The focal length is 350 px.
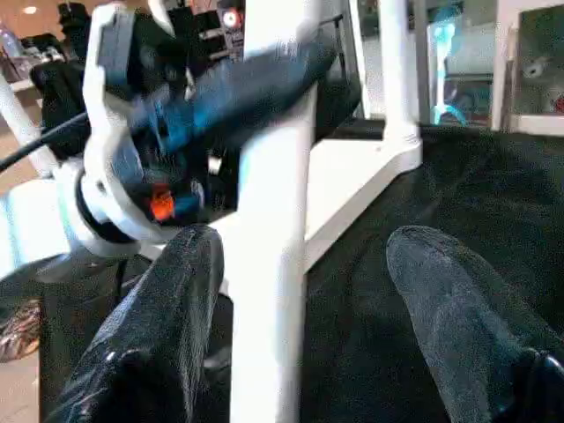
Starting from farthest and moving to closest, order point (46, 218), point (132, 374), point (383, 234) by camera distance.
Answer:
point (383, 234) > point (46, 218) > point (132, 374)

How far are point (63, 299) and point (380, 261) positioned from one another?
396 mm

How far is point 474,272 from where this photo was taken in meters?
0.078

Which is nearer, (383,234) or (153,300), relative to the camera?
(153,300)

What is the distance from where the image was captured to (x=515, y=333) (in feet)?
0.205

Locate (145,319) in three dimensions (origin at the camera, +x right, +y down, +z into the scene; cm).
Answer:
(-2.6, 2.0, 6.6)

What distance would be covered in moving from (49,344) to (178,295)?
39.3 centimetres

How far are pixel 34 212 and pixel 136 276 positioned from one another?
0.272 meters

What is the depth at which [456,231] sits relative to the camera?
0.389 metres

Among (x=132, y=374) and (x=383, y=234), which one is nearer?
(x=132, y=374)

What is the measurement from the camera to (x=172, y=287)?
7.4cm

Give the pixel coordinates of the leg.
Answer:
(274, 291)

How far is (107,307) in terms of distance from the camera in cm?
40.8

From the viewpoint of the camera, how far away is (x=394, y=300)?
326mm

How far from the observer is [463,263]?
8.0 centimetres

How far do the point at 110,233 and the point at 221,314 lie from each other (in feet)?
0.635

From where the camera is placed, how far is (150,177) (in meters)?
0.164

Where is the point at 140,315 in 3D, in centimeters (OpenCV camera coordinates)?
(-2.7, 2.0, 6.7)
